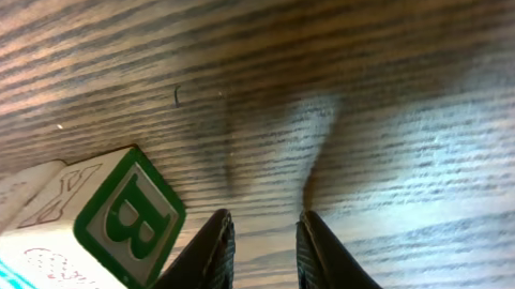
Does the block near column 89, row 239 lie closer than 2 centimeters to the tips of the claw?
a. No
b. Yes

a

